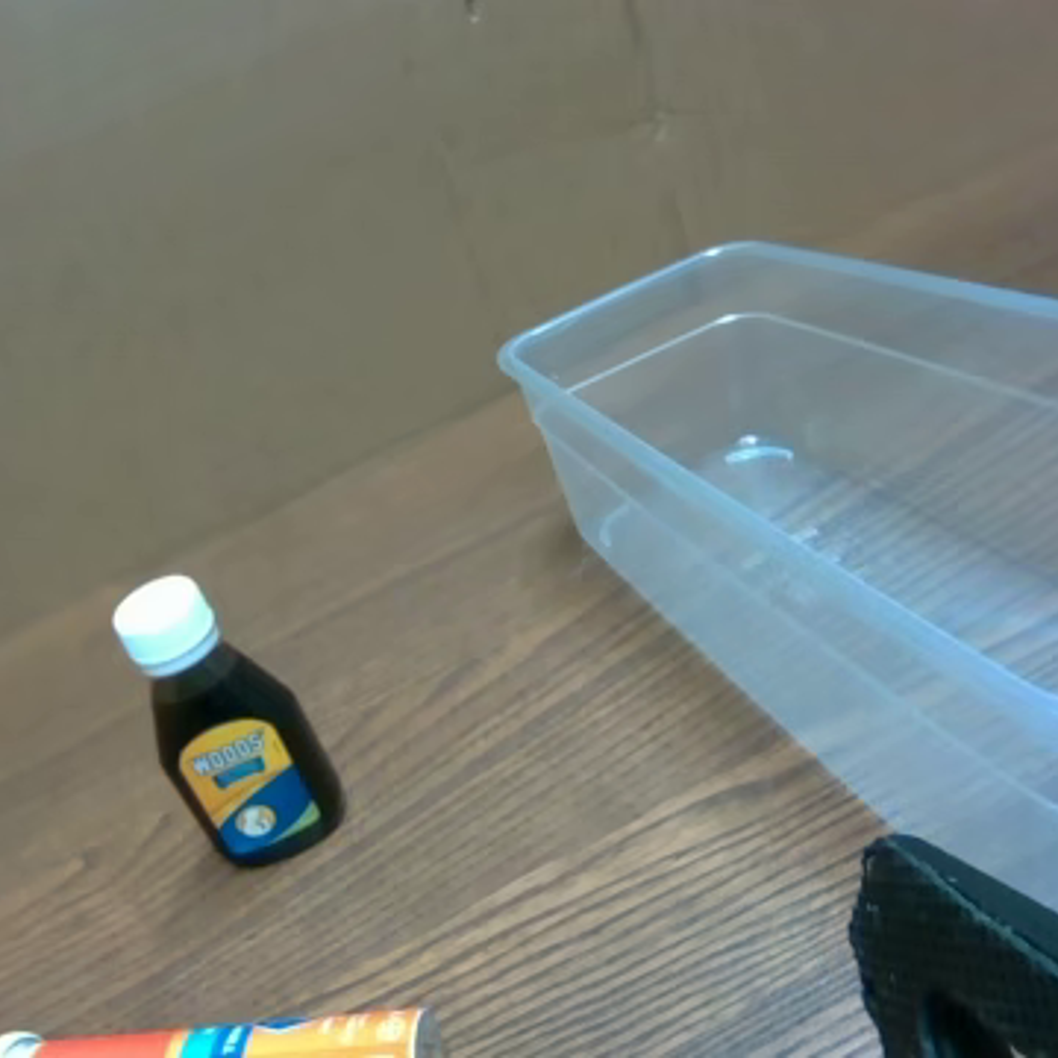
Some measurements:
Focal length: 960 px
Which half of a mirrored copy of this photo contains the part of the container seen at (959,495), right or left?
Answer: Left
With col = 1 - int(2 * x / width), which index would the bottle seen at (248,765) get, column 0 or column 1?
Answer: Column 1
